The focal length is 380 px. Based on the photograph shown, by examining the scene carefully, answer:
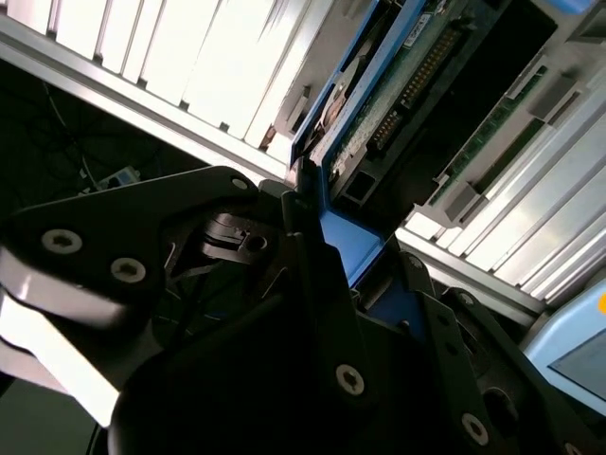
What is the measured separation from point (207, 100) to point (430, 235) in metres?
0.255

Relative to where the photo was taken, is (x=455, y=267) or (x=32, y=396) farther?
(x=32, y=396)

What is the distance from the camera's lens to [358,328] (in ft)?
0.257

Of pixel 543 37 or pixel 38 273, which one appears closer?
pixel 38 273

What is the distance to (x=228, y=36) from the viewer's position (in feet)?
1.002

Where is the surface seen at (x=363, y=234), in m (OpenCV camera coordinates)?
(0.021, 0.003, 0.130)

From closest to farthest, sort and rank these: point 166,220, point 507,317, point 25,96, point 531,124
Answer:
point 166,220, point 531,124, point 507,317, point 25,96

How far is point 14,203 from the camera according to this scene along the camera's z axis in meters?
1.321

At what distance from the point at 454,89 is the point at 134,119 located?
0.309 meters

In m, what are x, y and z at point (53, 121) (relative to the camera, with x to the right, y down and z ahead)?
(-0.793, -0.332, 1.185)

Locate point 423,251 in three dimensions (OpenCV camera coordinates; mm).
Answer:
(130, 28, 400)

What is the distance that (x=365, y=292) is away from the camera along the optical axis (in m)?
0.131

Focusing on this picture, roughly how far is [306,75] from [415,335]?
26.7cm

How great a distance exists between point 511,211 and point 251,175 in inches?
10.29

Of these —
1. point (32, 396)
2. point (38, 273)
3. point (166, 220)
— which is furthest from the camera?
point (32, 396)

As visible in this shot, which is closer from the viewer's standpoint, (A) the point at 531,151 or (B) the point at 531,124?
(B) the point at 531,124

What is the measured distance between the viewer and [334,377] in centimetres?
6.4

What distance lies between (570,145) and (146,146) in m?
1.174

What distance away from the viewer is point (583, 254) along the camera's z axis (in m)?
0.392

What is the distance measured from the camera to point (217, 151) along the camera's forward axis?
35.5 centimetres

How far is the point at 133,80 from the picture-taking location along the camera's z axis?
32.4cm

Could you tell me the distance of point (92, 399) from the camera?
2.54 inches

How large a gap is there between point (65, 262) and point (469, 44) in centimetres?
11.3
